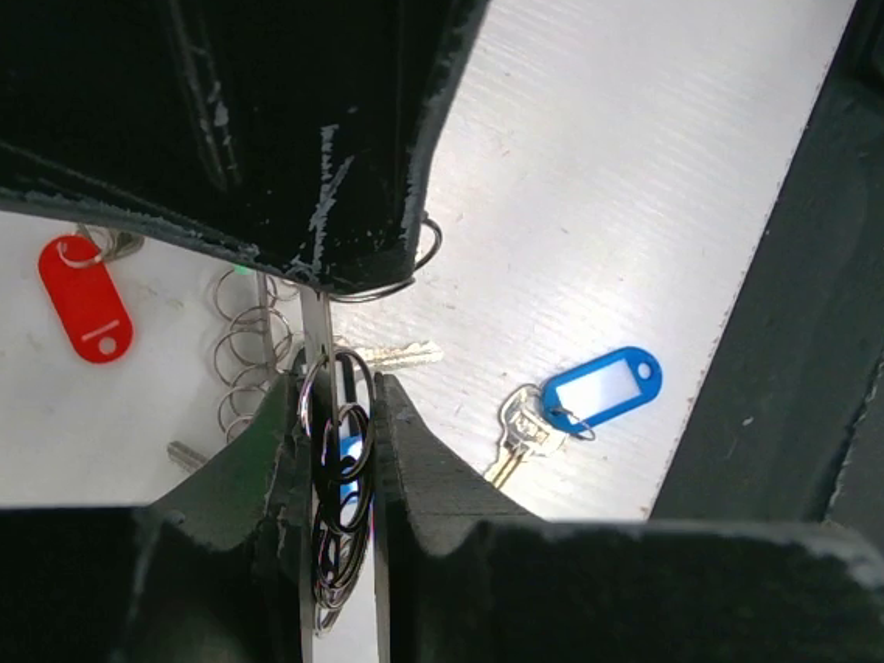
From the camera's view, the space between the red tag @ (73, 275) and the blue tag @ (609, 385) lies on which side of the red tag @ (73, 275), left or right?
right
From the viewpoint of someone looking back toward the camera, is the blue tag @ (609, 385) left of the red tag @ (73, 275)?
yes
